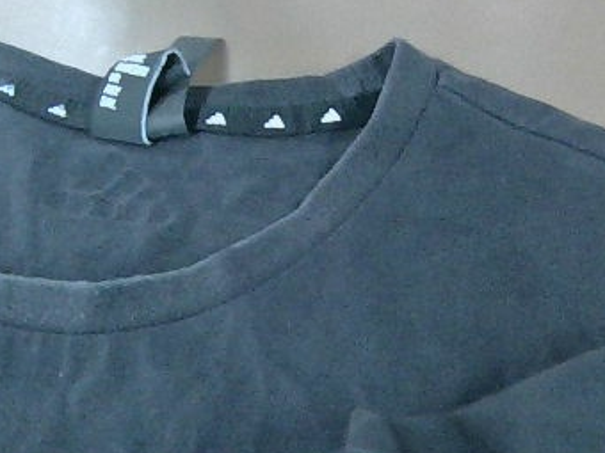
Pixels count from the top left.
Between the spot at pixel (513, 75) and the spot at pixel (48, 350), which is nearer the lens?
A: the spot at pixel (513, 75)
B: the spot at pixel (48, 350)
B: the spot at pixel (48, 350)

Between the spot at pixel (52, 301) and the spot at pixel (152, 43), which is nearer the lens?
A: the spot at pixel (152, 43)
B: the spot at pixel (52, 301)
B: the spot at pixel (52, 301)

Between the T-shirt seen at (175, 366) and the spot at pixel (212, 132), which is nearer the lens?
A: the spot at pixel (212, 132)
B: the T-shirt seen at (175, 366)
B: the T-shirt seen at (175, 366)

Between the spot at pixel (257, 395) and the spot at pixel (438, 114), which is nearer the lens?
A: the spot at pixel (438, 114)
B: the spot at pixel (257, 395)
B: the spot at pixel (257, 395)

If you measured straight from the T-shirt seen at (175, 366) to the spot at pixel (257, 395) with a ruler, what would you get?
A: 2.5 centimeters
B: 5.3 centimeters
A: 2.5 centimeters

Could you work out the distance between the spot at pixel (513, 75) and the spot at pixel (52, 301)?
A: 32.7 centimeters
B: 16.7 centimeters
B: 16.7 centimeters

How distant is the spot at pixel (48, 350) from the spot at pixel (212, 132)?
A: 24.9 centimeters
B: 42.0 centimeters
C: 8.7 centimeters
D: 14.7 centimeters
C: 8.7 centimeters

